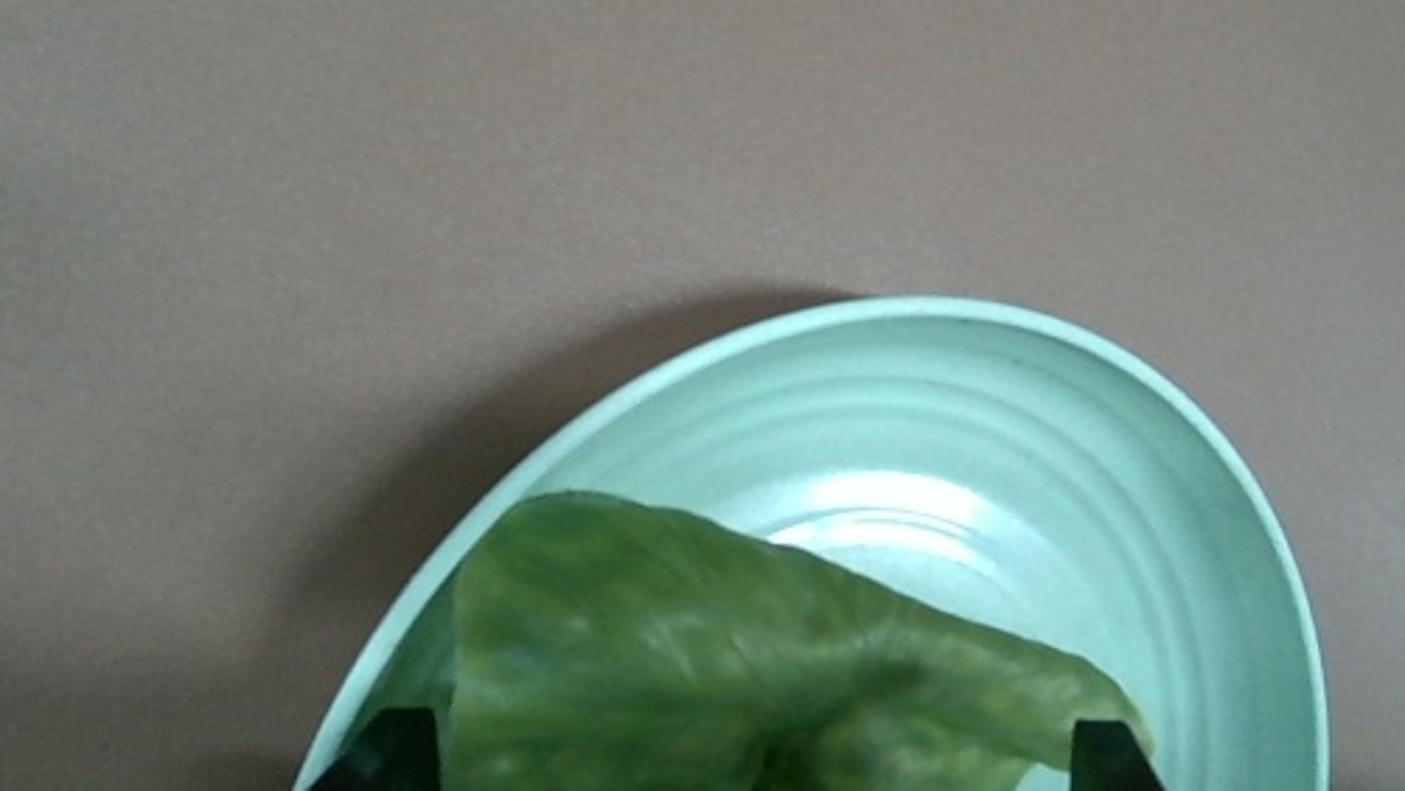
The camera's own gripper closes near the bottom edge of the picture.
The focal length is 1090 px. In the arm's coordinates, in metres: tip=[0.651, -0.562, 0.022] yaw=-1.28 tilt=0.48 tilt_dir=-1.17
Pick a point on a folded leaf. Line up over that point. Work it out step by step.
Folded leaf: at (733, 758)
Spot straight below the gripper: (756, 770)
Offset right in the picture ≈ -0.008 m
Offset up in the picture ≈ 0.008 m
Picture right, in the arm's axes = (cos(yaw), sin(yaw)) = (cos(-1.28), sin(-1.28)) = (0.287, -0.958)
Picture up, in the arm's axes = (-sin(yaw), cos(yaw)) = (0.958, 0.287)
Move = offset right * picture right + offset up * picture up = -0.008 * (0.287, -0.958) + 0.008 * (0.958, 0.287) = (0.005, 0.010) m
New position = tip + move = (0.651, -0.562) + (0.005, 0.010) = (0.656, -0.552) m
Length of the move = sqrt(0.005^2 + 0.010^2) = 0.011 m
Lined up before the move (within 0.02 m)? 0.011 < 0.02, so yes
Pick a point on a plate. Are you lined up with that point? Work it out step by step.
Plate: at (1182, 489)
Spot straight below the gripper: (756, 770)
Offset right in the picture ≈ 0.096 m
Offset up in the picture ≈ 0.034 m
Picture right, in the arm's axes = (cos(yaw), sin(yaw)) = (cos(-1.28), sin(-1.28)) = (0.287, -0.958)
Picture up, in the arm's axes = (-sin(yaw), cos(yaw)) = (0.958, 0.287)
Move = offset right * picture right + offset up * picture up = 0.096 * (0.287, -0.958) + 0.034 * (0.958, 0.287) = (0.060, -0.082) m
New position = tip + move = (0.651, -0.562) + (0.060, -0.082) = (0.711, -0.644) m
Length of the move = sqrt(0.060^2 + (-0.082)^2) = 0.102 m
Lined up (within 0.02 m)? 0.102 >= 0.02, so no
